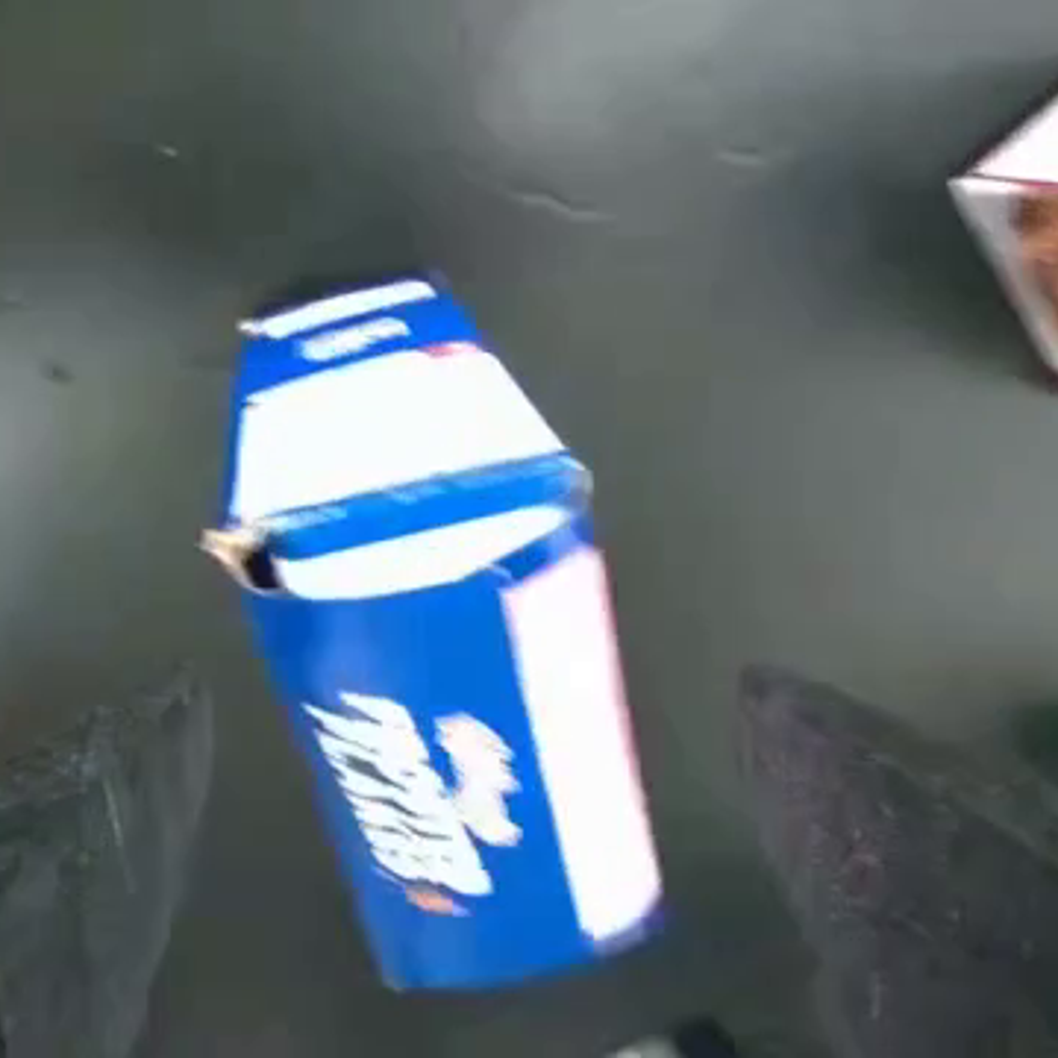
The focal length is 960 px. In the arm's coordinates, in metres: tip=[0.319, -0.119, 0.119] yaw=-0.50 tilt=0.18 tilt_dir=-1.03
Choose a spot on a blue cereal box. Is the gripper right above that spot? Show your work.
Blue cereal box: pixel (404, 545)
Where the gripper would land: (478, 703)
Offset right in the image ≈ -0.009 m
Offset up in the image ≈ 0.023 m
Image right, in the arm's axes = (cos(yaw), sin(yaw)) = (cos(-0.50), sin(-0.50)) = (0.878, -0.479)
Image up, in the arm's axes = (-sin(yaw), cos(yaw)) = (0.479, 0.878)
Move = offset right * image right + offset up * image up = -0.009 * (0.878, -0.479) + 0.023 * (0.479, 0.878) = (0.003, 0.025) m
Goal = tip + move = (0.319, -0.119) + (0.003, 0.025) = (0.322, -0.094) m
Distance to move = sqrt(0.003^2 + 0.025^2) = 0.025 m
Lined up (within 0.02 m)? 0.025 >= 0.02, so no
